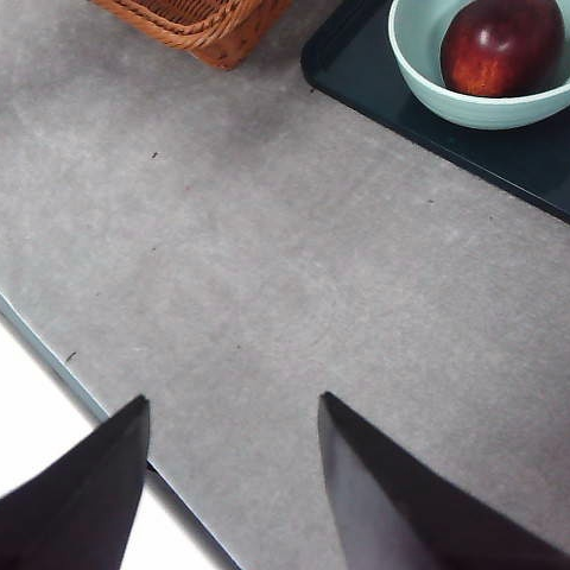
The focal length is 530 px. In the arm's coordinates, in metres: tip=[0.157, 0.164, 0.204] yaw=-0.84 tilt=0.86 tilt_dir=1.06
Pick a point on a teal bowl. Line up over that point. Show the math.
Teal bowl: pixel (418, 23)
Going straight down, the gripper lands at: (350, 480)
Gap right in the image ≈ 0.067 m
Gap up in the image ≈ 0.253 m
Image right, in the arm's axes = (cos(yaw), sin(yaw)) = (cos(-0.84), sin(-0.84)) = (0.667, -0.745)
Image up, in the arm's axes = (-sin(yaw), cos(yaw)) = (0.745, 0.667)
Move = gap right × image right + gap up × image up = 0.067 × (0.667, -0.745) + 0.253 × (0.745, 0.667) = (0.233, 0.119) m
Goal = tip + move = (0.157, 0.164) + (0.233, 0.119) = (0.390, 0.283) m
Distance to move = √(0.233² + 0.119²) = 0.262 m
Lined up to begin with (within 0.02 m)? 0.262 ≥ 0.02, so no
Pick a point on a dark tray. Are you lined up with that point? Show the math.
Dark tray: pixel (548, 160)
Going straight down, the gripper lands at: (350, 480)
Gap right in the image ≈ 0.125 m
Gap up in the image ≈ 0.168 m
Image right, in the arm's axes = (cos(yaw), sin(yaw)) = (cos(-0.84), sin(-0.84)) = (0.667, -0.745)
Image up, in the arm's axes = (-sin(yaw), cos(yaw)) = (0.745, 0.667)
Move = gap right × image right + gap up × image up = 0.125 × (0.667, -0.745) + 0.168 × (0.745, 0.667) = (0.209, 0.019) m
Goal = tip + move = (0.157, 0.164) + (0.209, 0.019) = (0.366, 0.183) m
Distance to move = √(0.209² + 0.019²) = 0.210 m
Lined up (within 0.02 m)? 0.210 ≥ 0.02, so no
